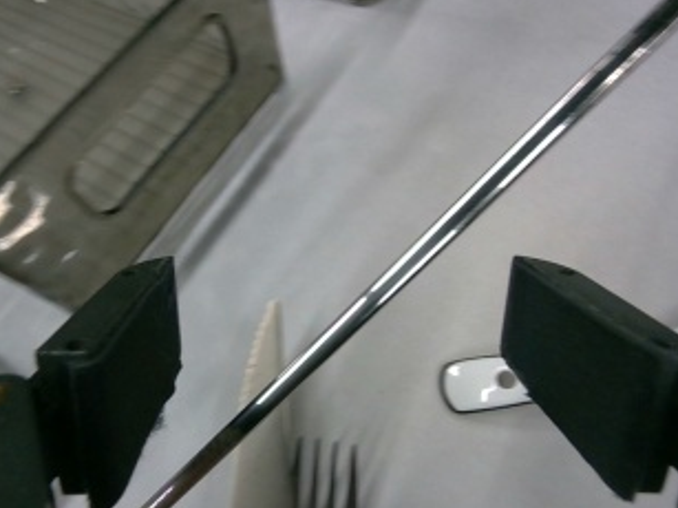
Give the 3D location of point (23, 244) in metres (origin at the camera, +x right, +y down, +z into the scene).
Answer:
(-0.098, -0.003, 0.142)

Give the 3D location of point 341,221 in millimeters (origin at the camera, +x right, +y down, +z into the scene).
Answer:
(1, -13, 199)

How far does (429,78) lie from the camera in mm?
229

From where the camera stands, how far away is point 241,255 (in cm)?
19.5

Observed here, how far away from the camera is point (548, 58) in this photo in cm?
22.9

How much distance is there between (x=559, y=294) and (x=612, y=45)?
202 millimetres

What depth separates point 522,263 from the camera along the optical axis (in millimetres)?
93

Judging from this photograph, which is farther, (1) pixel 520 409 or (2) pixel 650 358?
(1) pixel 520 409

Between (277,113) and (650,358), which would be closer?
(650,358)

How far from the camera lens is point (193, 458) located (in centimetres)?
14.7

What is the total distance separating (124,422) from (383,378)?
112 mm

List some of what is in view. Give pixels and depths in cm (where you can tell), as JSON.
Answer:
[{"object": "white spoon", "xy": [478, 385], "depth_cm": 16.2}, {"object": "shiny metal chopstick", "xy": [438, 226]}, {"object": "fork", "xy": [330, 473], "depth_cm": 15.8}]

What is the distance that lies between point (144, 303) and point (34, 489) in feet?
0.12

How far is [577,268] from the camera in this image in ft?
0.60

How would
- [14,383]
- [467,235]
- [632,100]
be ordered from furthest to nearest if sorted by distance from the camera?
[632,100] > [467,235] > [14,383]

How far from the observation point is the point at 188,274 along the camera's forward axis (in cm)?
19.3

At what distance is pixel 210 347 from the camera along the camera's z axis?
17.9cm

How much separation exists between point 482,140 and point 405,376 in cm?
10.8
